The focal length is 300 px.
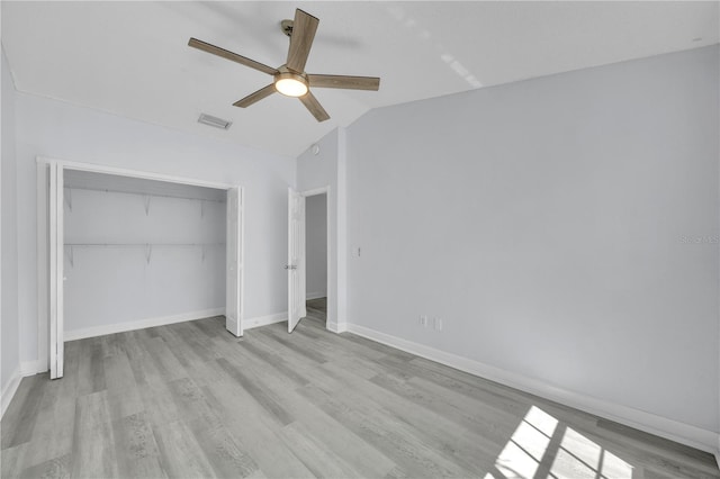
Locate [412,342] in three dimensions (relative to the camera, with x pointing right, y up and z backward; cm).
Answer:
(65, -128, -370)

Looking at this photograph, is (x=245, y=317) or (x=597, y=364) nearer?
(x=597, y=364)

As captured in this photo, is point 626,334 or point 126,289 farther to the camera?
point 126,289

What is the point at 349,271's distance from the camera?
4531 mm

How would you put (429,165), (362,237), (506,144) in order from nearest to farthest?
(506,144) → (429,165) → (362,237)

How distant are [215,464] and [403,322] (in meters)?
2.46

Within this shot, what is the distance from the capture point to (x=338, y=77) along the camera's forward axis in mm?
2248

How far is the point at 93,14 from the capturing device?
7.66 feet

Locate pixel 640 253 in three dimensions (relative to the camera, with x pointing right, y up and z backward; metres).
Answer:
(2.16, -0.11, -2.28)

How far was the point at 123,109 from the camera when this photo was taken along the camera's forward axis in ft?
11.6

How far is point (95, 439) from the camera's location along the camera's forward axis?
2094 mm

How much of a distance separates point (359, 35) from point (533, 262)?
8.31ft

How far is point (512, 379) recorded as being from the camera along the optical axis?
2.87 m

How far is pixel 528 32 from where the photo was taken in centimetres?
219

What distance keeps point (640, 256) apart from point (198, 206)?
583 centimetres

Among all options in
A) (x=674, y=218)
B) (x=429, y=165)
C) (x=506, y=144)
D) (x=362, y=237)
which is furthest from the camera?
(x=362, y=237)

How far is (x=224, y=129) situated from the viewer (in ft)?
13.8

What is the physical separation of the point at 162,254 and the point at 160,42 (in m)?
3.29

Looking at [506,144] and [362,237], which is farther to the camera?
[362,237]

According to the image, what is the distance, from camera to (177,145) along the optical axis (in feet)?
13.3

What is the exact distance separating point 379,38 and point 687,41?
2.16 metres

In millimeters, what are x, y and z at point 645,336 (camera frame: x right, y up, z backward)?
(2182, -745, -2270)

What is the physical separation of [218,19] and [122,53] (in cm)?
109
